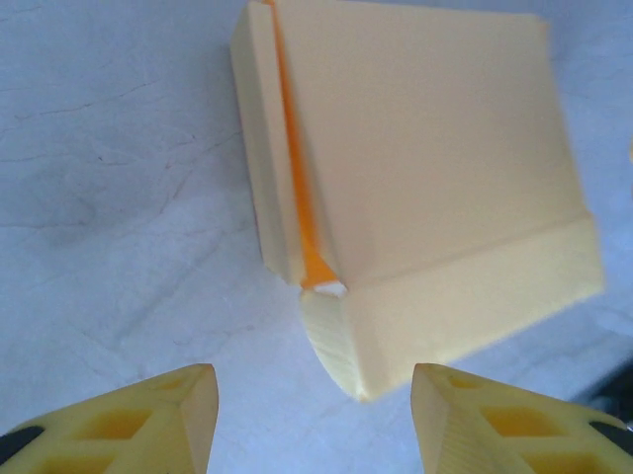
<question>Tell me how far into the scene pixel (438, 452) sits, measured from the camera.
[A] 14.8 cm
[B] 3.9 cm
[C] 28.9 cm
[D] 7.5 cm</question>
<answer>D</answer>
<question>I need to know if pixel (565, 20) is closer than 10 cm to the camera.
[A] No
[B] Yes</question>
<answer>A</answer>
<question>Could you estimate how far pixel (68, 58) is from the camera?
[A] 8.5 cm
[B] 23.4 cm
[C] 38.9 cm
[D] 14.1 cm</question>
<answer>D</answer>
<question>I'm trying to tell which is farther from the camera, pixel (575, 97) or pixel (424, 350).
[A] pixel (575, 97)
[B] pixel (424, 350)</question>
<answer>A</answer>
<question>Give me the range from the camera to pixel (242, 411).
[A] 36.4 cm
[B] 18.6 cm</question>
<answer>B</answer>
